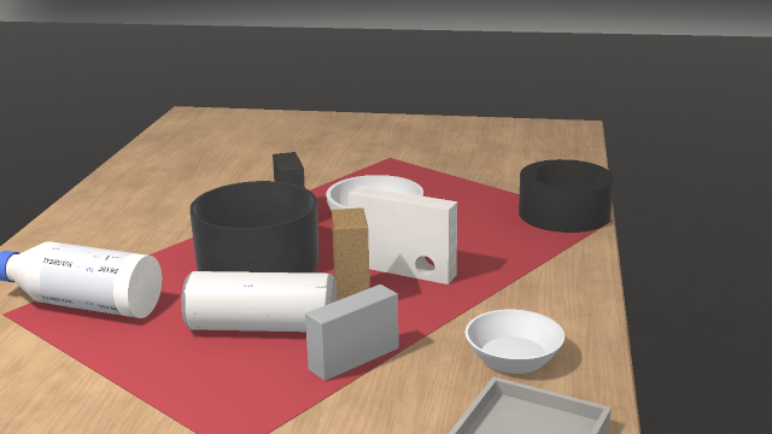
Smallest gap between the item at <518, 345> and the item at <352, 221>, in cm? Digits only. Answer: 11.1
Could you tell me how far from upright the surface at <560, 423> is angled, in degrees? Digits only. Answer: 90
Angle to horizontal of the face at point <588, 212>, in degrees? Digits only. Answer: 90
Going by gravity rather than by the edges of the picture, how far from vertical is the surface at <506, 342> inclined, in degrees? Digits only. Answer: 89
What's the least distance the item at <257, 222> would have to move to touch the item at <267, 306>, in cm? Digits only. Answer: 4.2
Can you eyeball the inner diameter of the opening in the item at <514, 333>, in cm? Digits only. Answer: 8.0
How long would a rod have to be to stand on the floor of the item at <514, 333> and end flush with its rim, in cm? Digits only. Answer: 2.0
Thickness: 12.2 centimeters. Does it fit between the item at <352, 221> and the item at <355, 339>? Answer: no
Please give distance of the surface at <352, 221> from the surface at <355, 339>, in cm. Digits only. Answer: 13.0
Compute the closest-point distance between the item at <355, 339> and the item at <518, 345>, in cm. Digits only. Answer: 5.8
